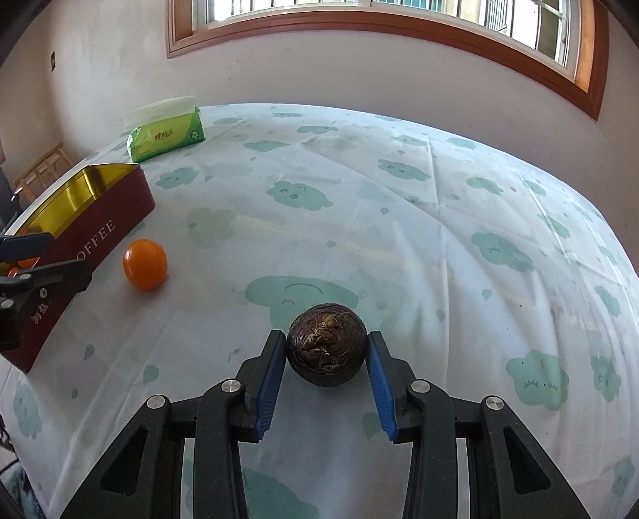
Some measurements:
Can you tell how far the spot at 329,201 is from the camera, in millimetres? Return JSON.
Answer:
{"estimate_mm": 232}
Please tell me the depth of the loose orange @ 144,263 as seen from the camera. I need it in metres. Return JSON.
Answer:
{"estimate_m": 0.143}
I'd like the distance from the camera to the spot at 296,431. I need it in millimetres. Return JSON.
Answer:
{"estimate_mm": 102}
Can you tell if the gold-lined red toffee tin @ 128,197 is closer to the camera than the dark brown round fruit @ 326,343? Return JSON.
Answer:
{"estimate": false}
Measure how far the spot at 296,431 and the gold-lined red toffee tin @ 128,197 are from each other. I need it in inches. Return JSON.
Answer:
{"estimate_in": 9.5}
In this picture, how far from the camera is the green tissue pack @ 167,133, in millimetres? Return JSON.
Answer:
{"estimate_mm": 322}
